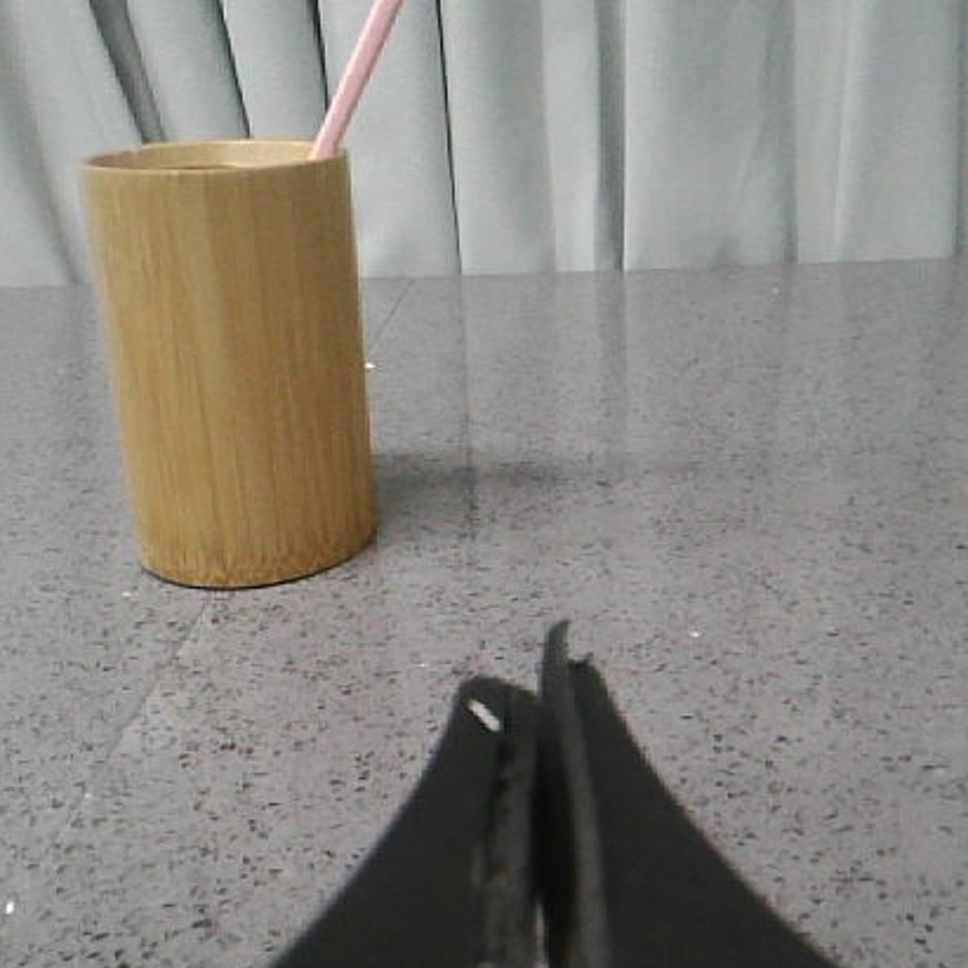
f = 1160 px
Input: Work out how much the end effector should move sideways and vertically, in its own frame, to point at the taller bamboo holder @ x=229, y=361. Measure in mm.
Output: You'd move 87 millimetres to the left and 26 millimetres down.
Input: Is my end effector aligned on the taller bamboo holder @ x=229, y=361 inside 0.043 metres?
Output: No.
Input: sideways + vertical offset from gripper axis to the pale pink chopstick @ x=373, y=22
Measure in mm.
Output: Aligning the claw with the pale pink chopstick @ x=373, y=22 in the gripper's frame takes 46 millimetres to the left and 67 millimetres up.
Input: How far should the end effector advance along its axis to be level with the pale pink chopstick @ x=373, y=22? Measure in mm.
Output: That'd be 272 millimetres.
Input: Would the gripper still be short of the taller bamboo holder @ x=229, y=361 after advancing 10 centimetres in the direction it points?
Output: Yes.
